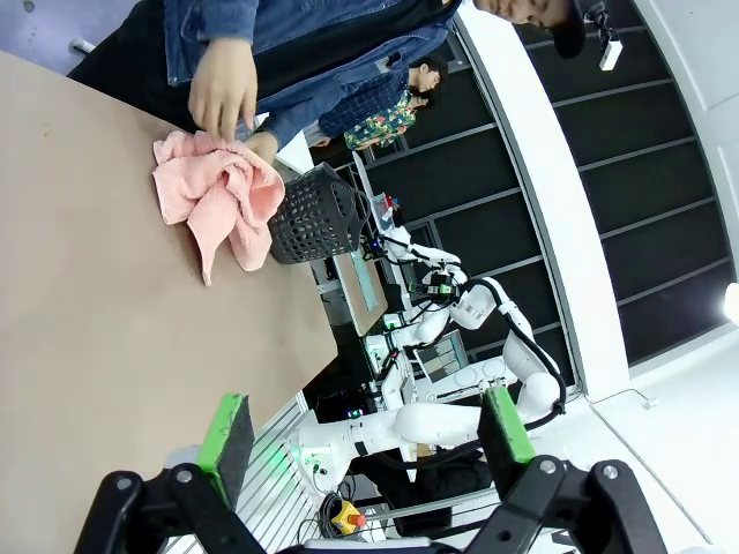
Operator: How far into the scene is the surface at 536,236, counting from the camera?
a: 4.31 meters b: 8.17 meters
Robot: a
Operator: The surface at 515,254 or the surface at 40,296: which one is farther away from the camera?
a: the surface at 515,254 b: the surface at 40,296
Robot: a
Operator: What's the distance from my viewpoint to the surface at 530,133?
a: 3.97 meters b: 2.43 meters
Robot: a
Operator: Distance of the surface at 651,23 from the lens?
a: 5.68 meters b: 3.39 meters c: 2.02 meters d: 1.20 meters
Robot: b
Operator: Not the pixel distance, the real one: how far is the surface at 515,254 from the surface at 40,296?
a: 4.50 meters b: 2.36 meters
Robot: a
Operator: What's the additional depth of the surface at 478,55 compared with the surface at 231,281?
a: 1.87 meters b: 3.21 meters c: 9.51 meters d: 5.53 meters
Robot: b
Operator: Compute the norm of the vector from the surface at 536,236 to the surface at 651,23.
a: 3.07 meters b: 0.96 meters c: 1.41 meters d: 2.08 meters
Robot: a
